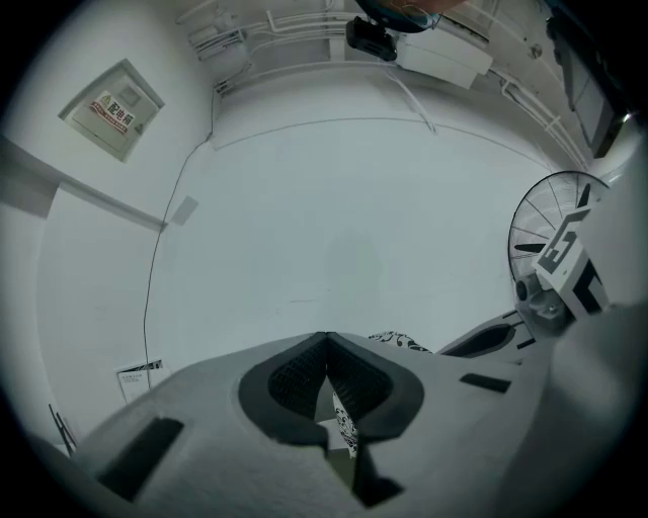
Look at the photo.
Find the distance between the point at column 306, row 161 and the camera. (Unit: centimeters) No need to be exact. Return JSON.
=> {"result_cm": 82}
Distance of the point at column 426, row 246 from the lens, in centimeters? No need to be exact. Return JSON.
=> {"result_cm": 67}
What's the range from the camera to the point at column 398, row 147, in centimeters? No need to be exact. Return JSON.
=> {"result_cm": 80}
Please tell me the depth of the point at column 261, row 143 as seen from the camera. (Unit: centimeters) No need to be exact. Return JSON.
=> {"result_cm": 89}
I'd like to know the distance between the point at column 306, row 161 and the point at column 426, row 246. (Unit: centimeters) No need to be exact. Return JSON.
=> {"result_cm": 82}
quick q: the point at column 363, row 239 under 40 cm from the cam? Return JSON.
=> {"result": false}
